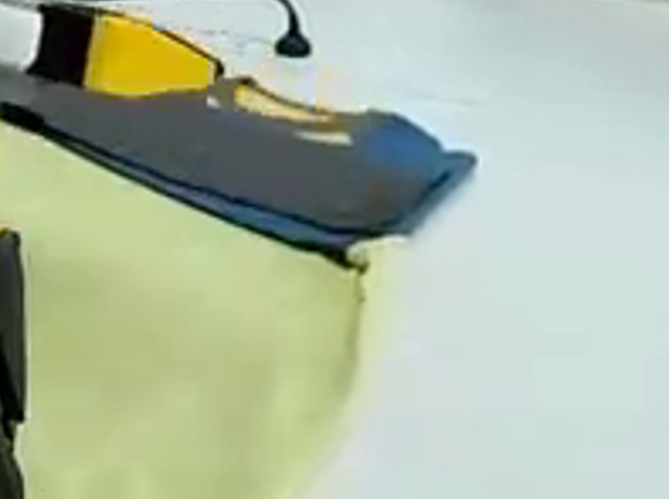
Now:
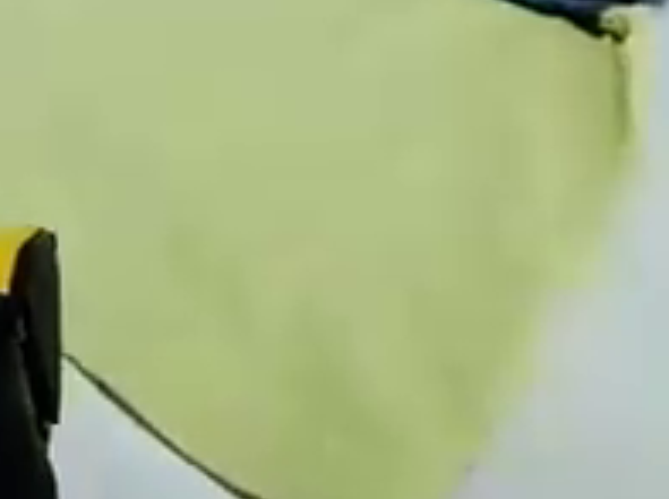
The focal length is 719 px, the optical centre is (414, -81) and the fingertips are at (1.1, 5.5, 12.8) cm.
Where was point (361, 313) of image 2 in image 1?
[135, 493]
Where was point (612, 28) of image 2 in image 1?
[358, 262]
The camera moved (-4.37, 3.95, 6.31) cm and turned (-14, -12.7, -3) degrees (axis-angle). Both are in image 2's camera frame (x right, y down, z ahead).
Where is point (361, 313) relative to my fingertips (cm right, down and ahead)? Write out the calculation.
In image 1: (135, 493)
Lens distortion: too large to triangulate
Estimated depth ≈ 16.1 cm
Right of the camera ≈ -1.3 cm
Down from the camera ≈ 9.9 cm
Offset = (right, down, depth) − fingertips = (-1.3, 9.9, 16.1) − (1.1, 5.5, 12.8) = (-2.4, 4.4, 3.3) cm
If I closed now, would that point be between the fingertips? no
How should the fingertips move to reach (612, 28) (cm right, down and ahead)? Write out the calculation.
In image 1: (358, 262)
Lens distortion: too large to triangulate
Estimated depth ≈ 30.0 cm
Right of the camera ≈ 8.6 cm
Down from the camera ≈ 4.7 cm
Offset = (right, down, depth) − fingertips = (8.6, 4.7, 30.0) − (1.1, 5.5, 12.8) = (7.5, -0.8, 17.2) cm
If I closed now, would that point be between the fingertips? no
